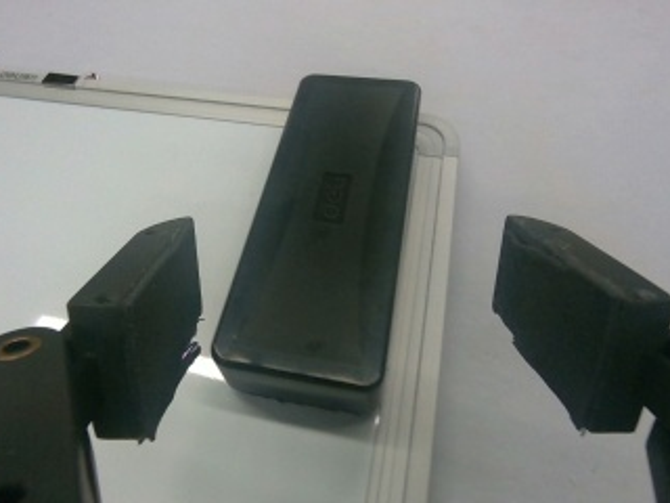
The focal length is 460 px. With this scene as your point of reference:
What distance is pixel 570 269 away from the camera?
0.081 metres

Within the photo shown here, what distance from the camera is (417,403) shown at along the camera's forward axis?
0.145 metres

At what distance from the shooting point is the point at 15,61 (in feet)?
0.854

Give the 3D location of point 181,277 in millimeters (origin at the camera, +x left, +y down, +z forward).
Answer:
(30, 5, 88)

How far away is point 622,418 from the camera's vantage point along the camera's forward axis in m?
0.077

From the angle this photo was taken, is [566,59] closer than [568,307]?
No

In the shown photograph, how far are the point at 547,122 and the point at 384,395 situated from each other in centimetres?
16.0

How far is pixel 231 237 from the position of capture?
0.606 ft

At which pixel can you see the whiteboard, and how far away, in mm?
[30, 189], 198 mm

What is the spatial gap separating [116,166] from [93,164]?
11mm

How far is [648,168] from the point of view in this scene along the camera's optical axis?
0.209 metres

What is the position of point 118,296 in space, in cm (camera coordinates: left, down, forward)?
(3.4, 0.7, 6.9)

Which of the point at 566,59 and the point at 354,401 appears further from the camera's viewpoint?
the point at 566,59

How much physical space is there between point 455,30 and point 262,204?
0.186 meters

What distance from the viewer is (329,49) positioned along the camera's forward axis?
0.259 metres

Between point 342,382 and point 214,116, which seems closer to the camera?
point 342,382

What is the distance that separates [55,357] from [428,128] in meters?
0.179

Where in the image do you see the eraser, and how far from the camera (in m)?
(323, 210), 0.150 m

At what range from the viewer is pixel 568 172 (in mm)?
208
